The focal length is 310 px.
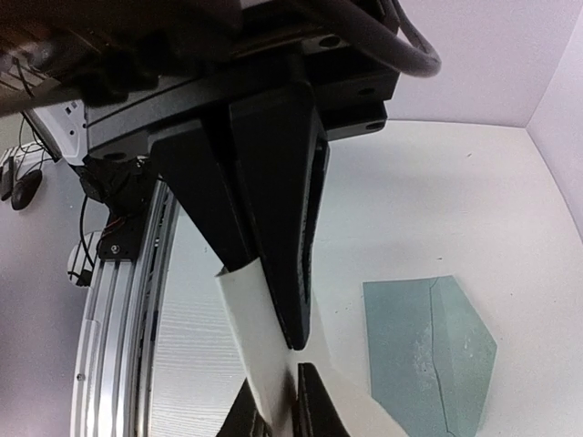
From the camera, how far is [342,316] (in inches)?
14.72

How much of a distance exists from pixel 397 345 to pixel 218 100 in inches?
14.33

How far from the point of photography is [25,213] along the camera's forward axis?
0.495 meters

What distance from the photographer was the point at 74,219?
0.474 metres

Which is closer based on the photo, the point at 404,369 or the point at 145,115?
the point at 145,115

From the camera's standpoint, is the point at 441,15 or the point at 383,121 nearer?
the point at 383,121

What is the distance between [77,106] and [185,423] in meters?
0.400

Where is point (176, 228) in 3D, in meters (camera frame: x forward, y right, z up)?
(0.462, -0.167, -0.015)

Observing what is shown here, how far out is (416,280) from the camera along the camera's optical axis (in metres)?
0.390

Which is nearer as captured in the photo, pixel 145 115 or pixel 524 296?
pixel 145 115

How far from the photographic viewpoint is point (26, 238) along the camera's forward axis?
0.463 metres

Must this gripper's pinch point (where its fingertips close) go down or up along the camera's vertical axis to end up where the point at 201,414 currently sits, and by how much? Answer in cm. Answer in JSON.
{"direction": "down", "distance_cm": 18.3}

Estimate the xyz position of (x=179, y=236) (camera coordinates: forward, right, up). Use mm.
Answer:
(454, -159, -26)

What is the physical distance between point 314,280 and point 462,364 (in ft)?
0.741

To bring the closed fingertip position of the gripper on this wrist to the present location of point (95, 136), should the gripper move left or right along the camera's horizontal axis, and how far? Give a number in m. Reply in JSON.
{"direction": "left", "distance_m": 0.058}

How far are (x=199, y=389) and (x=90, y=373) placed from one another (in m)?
0.159

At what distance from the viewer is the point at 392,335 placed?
1.163 ft

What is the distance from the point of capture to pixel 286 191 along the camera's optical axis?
0.079m

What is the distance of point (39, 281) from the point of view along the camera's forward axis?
0.414 m

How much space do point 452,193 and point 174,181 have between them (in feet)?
1.597

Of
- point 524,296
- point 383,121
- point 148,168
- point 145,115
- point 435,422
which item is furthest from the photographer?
point 148,168

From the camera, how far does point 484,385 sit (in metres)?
0.303

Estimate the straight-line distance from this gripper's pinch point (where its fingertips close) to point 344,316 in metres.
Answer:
0.298

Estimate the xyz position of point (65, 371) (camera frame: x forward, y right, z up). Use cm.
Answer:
(33.6, -31.6, -21.9)

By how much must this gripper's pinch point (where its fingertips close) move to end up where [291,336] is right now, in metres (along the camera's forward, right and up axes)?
(0.002, 0.002, 0.015)

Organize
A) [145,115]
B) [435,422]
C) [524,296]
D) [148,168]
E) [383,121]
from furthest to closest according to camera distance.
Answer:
1. [148,168]
2. [524,296]
3. [435,422]
4. [383,121]
5. [145,115]

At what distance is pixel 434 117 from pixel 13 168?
979mm
